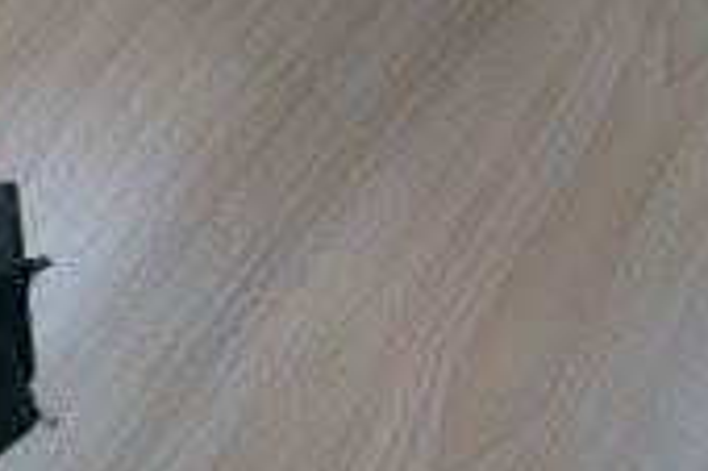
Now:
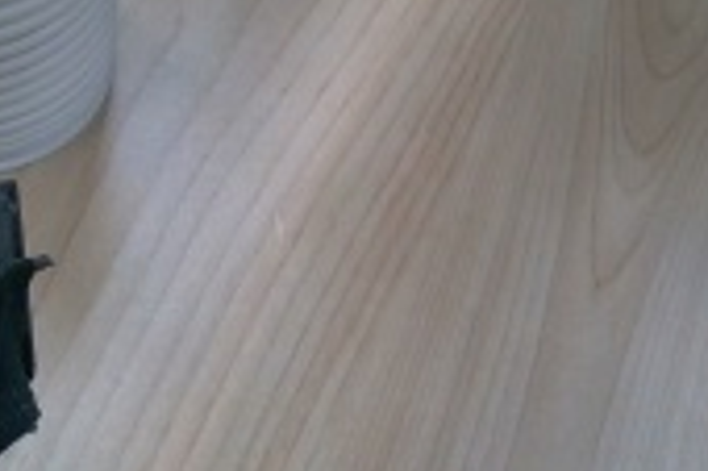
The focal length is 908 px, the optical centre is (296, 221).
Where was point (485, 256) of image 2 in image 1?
[567, 33]
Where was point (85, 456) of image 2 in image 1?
[184, 117]
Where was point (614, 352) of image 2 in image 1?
[674, 134]
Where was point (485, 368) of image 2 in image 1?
[550, 122]
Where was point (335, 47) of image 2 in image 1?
out of view
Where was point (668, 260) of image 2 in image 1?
out of view
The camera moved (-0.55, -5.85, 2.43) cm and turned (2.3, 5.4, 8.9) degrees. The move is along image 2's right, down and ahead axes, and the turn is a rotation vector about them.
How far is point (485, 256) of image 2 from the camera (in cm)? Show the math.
Same point in image 1: (567, 33)
Lens distortion: small
Without the rotation = (567, 33) rotated by (-2.3, -5.4, -8.9) degrees = (446, 42)
Shift in y = 42 - 256 = -214 px
Pixels from centre = 42 - 221 = -179 px
Depth = (focal length * move down - pixels from centre * move ahead) / shift = (908 * (-5.85) - (-179) * 2.43) / (-214) = (-5311.8 - (-434.97)) / (-214) = -4876.83 / (-214) = 22.8 cm
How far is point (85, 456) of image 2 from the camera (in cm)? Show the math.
Same point in image 1: (184, 117)
Lens distortion: small
Without the rotation = (184, 117) rotated by (-2.3, -5.4, -8.9) degrees = (84, 178)
Shift in y = 178 - 456 = -278 px
Pixels from centre = 178 - 221 = -43 px
Depth = (focal length * move down - pixels from centre * move ahead) / shift = (908 * (-5.85) - (-43) * 2.43) / (-278) = (-5311.8 - (-104.49)) / (-278) = -5207.31 / (-278) = 18.7 cm
